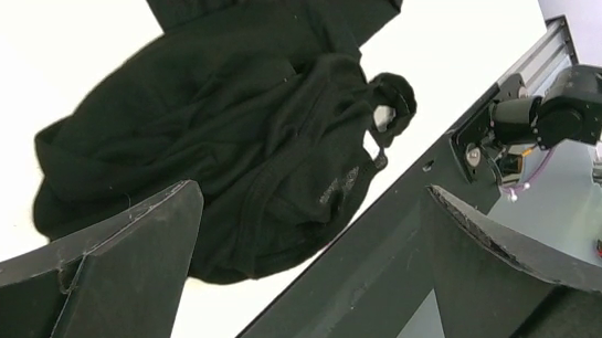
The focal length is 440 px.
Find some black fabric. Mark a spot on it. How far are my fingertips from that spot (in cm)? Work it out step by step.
Where the fingertips would meet: at (309, 194), depth ≈ 14.9 cm
Black fabric: at (251, 103), depth ≈ 28.8 cm
Ahead = object depth − fingertip depth = 28.8 − 14.9 = 13.9 cm
Right of the fingertips ≈ -4.3 cm
Down from the fingertips ≈ -4.4 cm
Total distance = √(ahead² + right² + down²) = √(13.9² + (-4.3)² + (-4.4)²) = 15.2 cm
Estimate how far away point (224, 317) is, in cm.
33.7
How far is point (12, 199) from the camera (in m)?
0.26
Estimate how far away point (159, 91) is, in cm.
29.3
